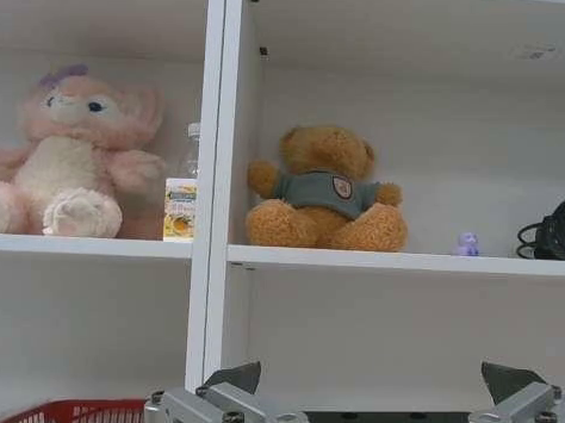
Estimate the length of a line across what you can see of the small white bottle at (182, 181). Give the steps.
True size ~ 3.6 cm
Edge pixels: (166, 181), (195, 182)
Apparent size = sqrt((195 - 166)**2 + (182 - 181)**2) = 29 px
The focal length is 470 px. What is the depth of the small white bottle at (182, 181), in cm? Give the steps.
Depth = focal length * true size / apparent size = 470 * 3.6 / 29 = 58.3 cm
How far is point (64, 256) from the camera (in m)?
0.544
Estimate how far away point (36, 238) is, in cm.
50.9
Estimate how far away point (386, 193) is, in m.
0.696
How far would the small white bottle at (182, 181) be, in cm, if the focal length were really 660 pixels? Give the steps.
Depth = focal length * true size / apparent size = 660 * 3.6 / 29 = 81.9 cm
